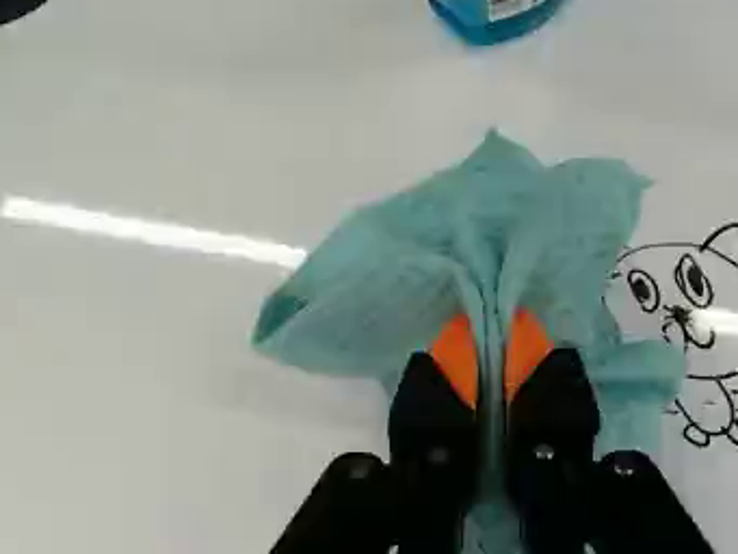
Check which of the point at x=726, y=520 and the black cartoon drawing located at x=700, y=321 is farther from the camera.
black cartoon drawing located at x=700, y=321
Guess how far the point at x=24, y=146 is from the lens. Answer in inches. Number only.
14.3
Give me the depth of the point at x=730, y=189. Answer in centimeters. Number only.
25.6
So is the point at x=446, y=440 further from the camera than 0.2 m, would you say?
no
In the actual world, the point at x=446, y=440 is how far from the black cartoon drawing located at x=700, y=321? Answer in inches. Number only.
7.4
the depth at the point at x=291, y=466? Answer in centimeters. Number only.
24.9
